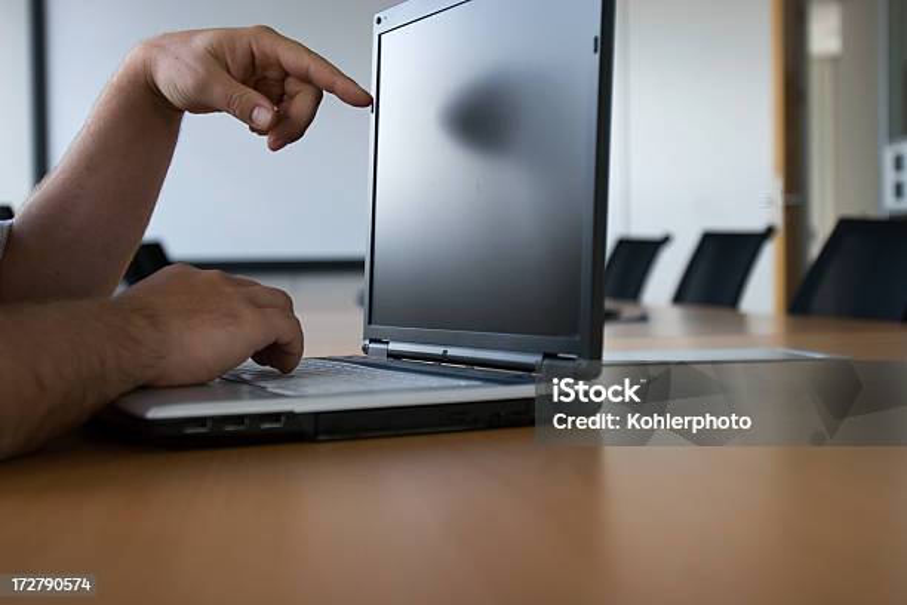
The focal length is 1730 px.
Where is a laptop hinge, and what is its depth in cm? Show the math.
Pixel: (455, 355)
Edges: (363, 347), (540, 362)
Apparent size = √((540 - 363)² + (362 - 347)²) = 178 px
Real size ≈ 14.0 cm
Depth = focal length · real size / apparent size = 1730 · 14.0 / 178 = 136.1 cm
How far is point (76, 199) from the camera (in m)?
1.511
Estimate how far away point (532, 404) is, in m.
1.214
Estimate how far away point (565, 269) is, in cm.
125.1
